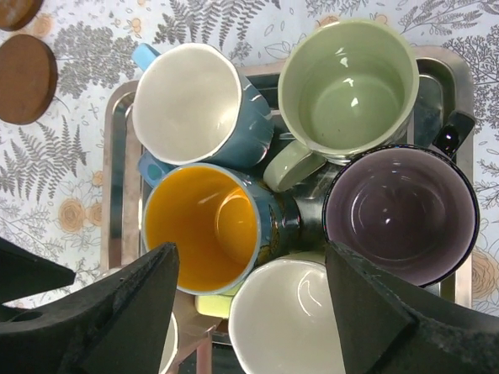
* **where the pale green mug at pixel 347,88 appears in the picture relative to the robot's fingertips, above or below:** above
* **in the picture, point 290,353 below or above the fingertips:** below
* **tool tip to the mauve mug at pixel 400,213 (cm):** 18.2
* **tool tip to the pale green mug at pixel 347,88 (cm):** 21.6
